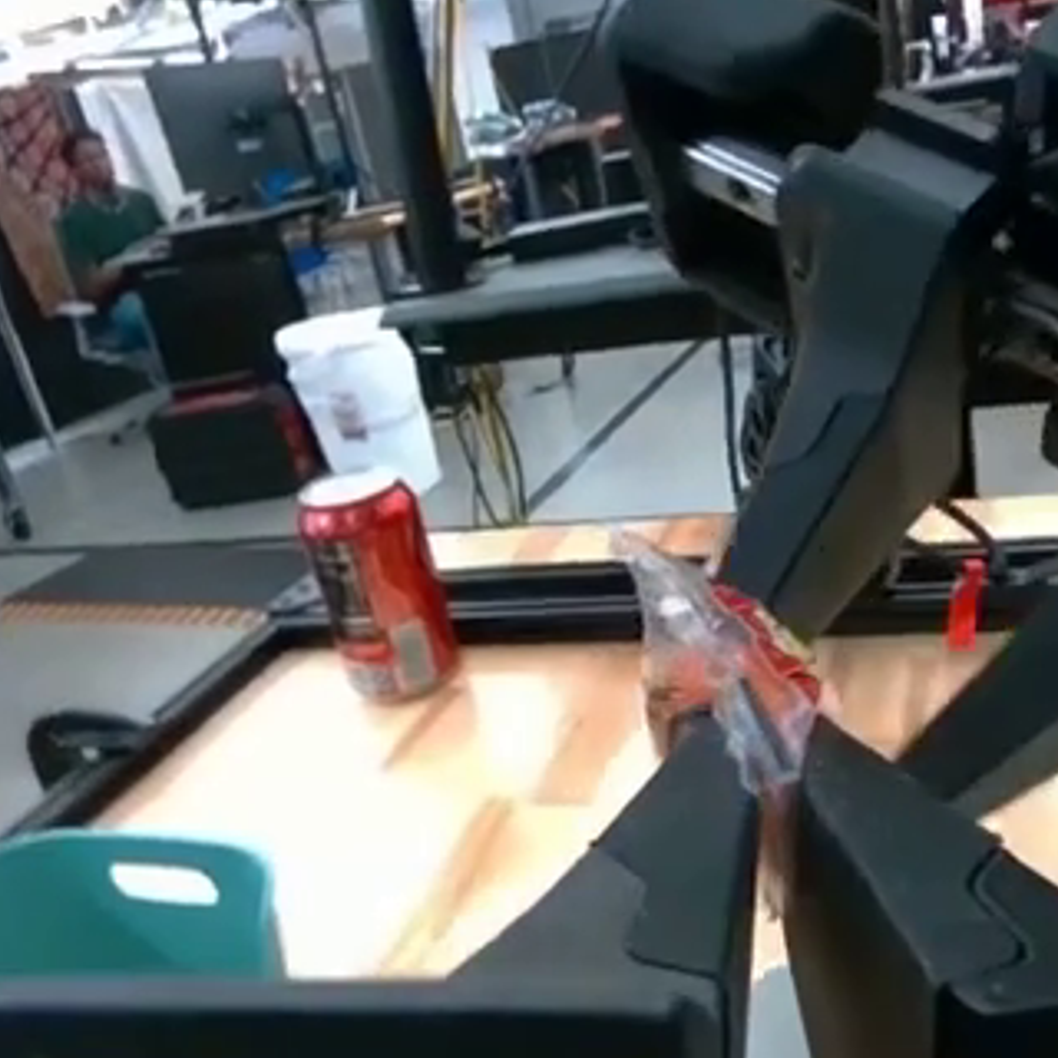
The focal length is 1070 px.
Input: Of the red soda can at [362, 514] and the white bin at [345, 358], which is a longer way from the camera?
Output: the white bin
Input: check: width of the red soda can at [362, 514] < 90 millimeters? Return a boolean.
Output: true
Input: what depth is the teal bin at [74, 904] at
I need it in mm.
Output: about 394 millimeters
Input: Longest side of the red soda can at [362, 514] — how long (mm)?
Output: about 128 millimeters
